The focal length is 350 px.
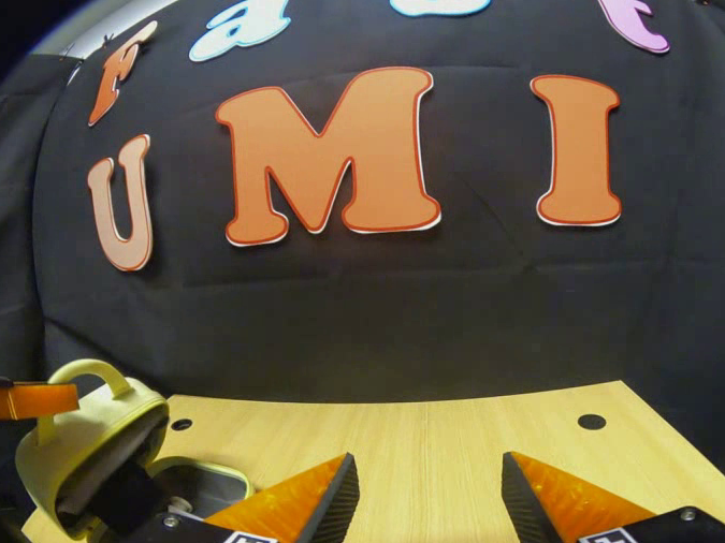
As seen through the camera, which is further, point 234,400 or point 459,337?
point 234,400

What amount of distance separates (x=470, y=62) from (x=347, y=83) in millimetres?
185

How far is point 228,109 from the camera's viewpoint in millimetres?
489

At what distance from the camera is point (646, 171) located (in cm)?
39.4

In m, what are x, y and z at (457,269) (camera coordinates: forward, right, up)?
(0.494, 0.139, 0.004)

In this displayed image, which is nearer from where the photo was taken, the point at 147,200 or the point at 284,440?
the point at 284,440

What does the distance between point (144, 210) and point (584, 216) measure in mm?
765

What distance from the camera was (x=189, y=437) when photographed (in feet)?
1.696

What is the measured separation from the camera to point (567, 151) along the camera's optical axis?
1.369ft

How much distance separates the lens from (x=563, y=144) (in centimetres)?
41.6

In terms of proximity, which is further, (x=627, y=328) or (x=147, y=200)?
(x=147, y=200)

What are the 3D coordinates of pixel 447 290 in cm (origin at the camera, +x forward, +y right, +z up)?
(50.5, 12.7, -3.1)

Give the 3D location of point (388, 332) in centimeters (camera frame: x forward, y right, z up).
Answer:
(54.3, 4.0, -11.0)

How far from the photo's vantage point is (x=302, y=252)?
526 millimetres

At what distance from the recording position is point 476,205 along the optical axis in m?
0.464

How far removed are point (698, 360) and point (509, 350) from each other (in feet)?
1.527

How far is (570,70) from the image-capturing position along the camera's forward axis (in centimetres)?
37.9

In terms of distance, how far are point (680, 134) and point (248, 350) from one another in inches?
35.61

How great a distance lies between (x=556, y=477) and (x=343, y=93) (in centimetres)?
54.3

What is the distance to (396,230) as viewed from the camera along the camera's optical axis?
491mm

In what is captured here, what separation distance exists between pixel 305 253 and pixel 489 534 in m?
0.501
